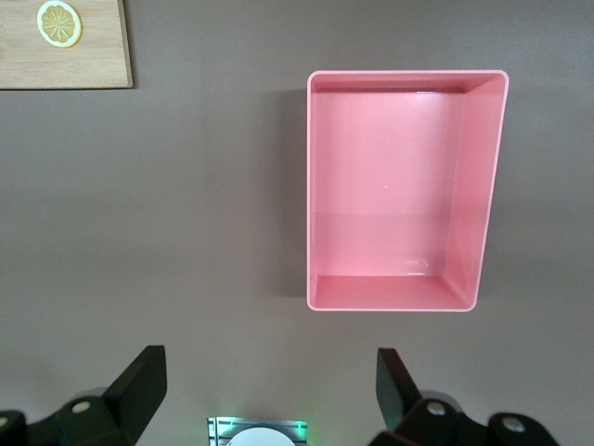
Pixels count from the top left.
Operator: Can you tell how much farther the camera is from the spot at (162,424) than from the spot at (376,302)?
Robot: 18.2 cm
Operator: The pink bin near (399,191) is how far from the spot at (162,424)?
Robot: 63.6 cm
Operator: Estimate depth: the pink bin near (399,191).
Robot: 56.4 cm
